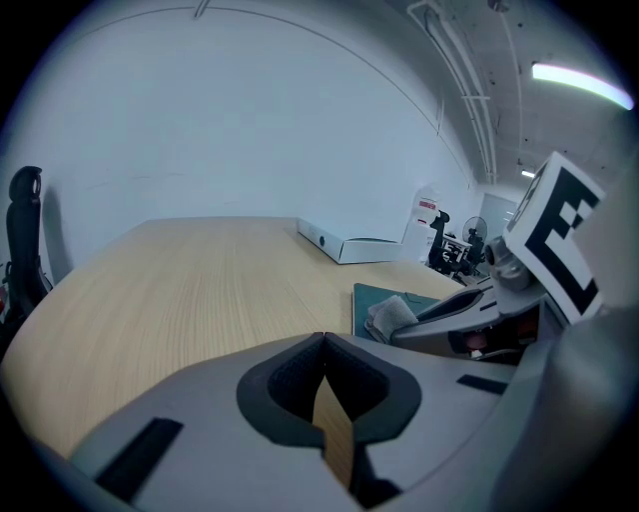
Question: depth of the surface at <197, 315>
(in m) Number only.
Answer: 0.15

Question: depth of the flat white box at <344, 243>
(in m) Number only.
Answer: 0.34

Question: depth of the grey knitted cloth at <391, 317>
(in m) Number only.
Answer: 0.13

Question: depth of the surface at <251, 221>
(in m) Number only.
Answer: 0.66

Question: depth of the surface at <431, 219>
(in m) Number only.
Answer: 1.55

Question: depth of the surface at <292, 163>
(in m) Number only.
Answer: 0.81

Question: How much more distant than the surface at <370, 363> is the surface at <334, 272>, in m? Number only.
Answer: 0.26

